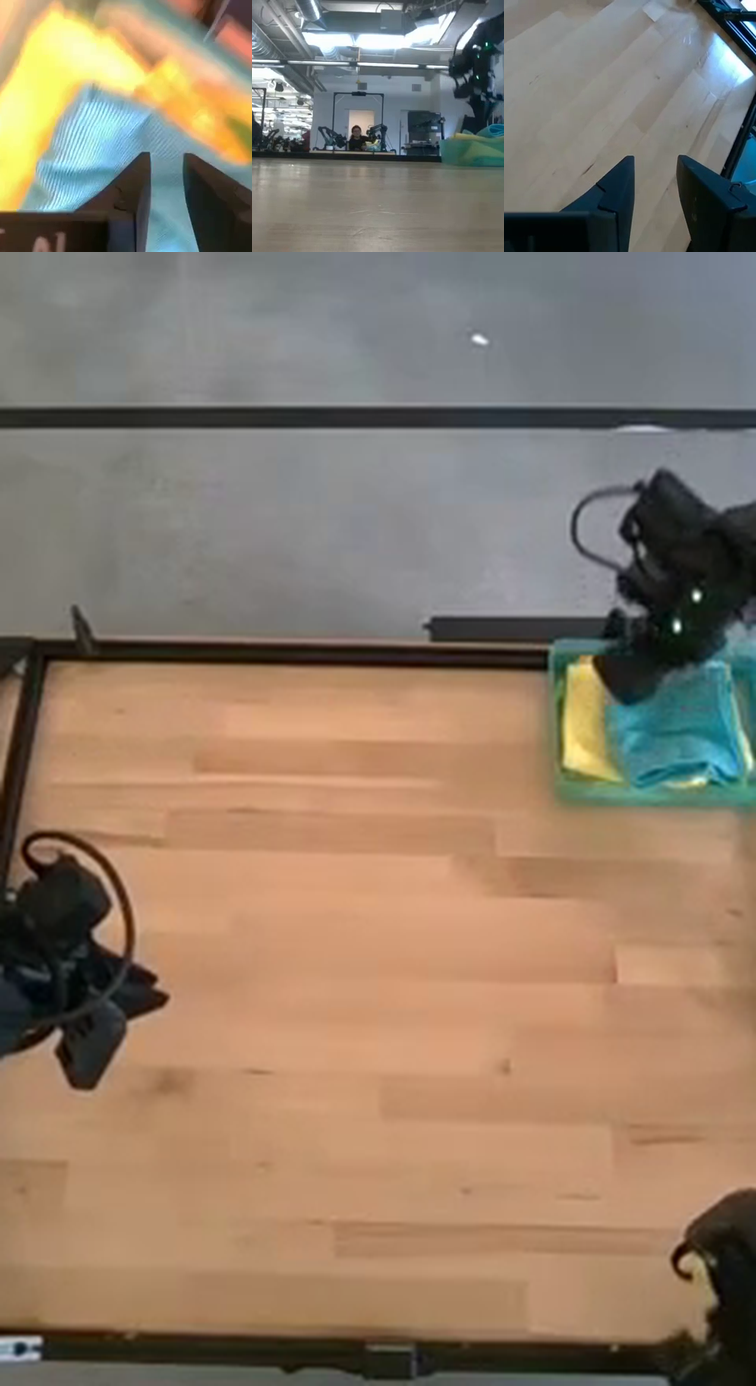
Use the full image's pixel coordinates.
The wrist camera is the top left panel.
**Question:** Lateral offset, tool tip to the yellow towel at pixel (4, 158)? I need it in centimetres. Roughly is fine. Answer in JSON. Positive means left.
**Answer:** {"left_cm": 9}

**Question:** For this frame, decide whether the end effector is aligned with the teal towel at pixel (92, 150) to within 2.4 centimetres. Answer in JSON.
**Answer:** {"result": false}

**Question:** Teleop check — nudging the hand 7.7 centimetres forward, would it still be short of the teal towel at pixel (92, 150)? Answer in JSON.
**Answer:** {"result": false}

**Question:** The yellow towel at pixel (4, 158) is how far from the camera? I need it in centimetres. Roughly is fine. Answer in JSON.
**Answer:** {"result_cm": 14}

